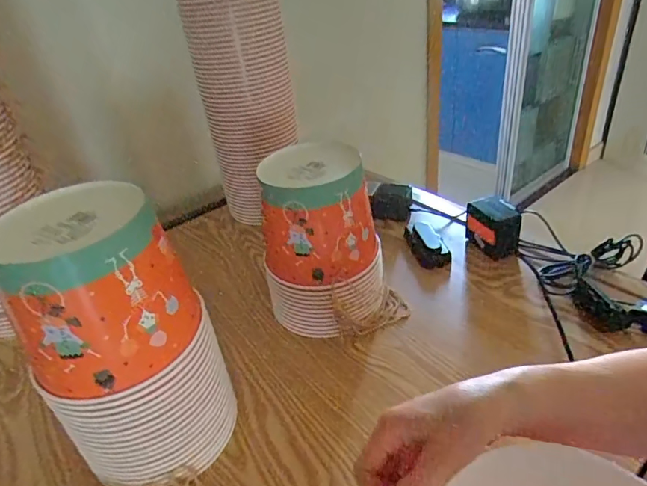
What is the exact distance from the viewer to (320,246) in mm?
557

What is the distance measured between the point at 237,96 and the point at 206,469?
0.621 metres

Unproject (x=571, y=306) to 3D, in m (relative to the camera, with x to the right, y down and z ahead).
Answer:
(0.327, 0.084, 0.607)

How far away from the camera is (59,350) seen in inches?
14.25

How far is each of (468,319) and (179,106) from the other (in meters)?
0.664

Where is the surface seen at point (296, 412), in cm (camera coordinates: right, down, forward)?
(-3.1, 19.7, 53.7)

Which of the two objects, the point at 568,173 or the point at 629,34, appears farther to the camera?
the point at 568,173

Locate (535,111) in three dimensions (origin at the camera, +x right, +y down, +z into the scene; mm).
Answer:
(934, -582, 2031)

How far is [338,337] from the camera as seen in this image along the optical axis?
618 millimetres

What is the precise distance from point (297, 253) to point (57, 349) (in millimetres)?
278

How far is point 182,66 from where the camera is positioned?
0.842 metres

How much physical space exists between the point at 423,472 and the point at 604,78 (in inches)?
96.79

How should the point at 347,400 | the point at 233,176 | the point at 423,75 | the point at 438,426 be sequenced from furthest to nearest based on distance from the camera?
1. the point at 423,75
2. the point at 233,176
3. the point at 347,400
4. the point at 438,426

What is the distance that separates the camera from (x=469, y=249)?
73.8 cm

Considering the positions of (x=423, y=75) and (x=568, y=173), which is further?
(x=568, y=173)

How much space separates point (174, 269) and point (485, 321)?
423 millimetres

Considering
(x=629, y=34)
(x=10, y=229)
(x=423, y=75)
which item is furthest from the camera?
(x=629, y=34)

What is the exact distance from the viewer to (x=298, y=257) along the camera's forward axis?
570mm

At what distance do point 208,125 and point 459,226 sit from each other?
51.9 cm

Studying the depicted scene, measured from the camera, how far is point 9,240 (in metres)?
0.367

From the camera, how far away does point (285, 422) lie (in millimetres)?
526

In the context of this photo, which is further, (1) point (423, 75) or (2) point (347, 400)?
(1) point (423, 75)

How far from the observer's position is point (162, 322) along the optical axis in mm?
398
